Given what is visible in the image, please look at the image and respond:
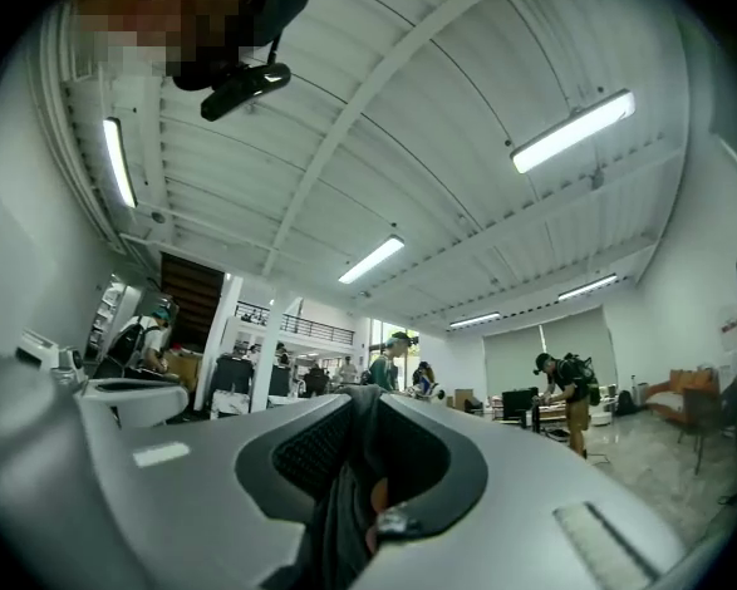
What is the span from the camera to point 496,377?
422.1cm

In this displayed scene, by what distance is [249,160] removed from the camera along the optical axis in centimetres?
134.2

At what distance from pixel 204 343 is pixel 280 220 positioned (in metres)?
3.158

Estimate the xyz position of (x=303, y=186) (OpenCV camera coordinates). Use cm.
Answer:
(-57.6, -96.7, 150.2)

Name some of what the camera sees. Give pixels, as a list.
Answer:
- backpack (579, 374)
- railed balcony (291, 323)
- dark grey cloth (339, 530)

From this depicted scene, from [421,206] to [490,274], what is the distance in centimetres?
179.4

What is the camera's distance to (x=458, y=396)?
4.677m

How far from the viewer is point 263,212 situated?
1.944m

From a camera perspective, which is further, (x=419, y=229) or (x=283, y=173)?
(x=419, y=229)

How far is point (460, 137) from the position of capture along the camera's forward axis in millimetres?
1133

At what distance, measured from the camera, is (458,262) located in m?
2.588

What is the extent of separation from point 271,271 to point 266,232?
0.921 metres

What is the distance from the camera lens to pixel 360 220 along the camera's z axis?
6.681 ft

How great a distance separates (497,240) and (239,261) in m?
3.625

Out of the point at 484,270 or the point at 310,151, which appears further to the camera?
the point at 484,270

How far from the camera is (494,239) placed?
1.842 meters

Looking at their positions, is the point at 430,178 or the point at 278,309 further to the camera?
the point at 278,309

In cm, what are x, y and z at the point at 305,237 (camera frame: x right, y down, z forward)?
(-81.1, -74.4, 232.9)
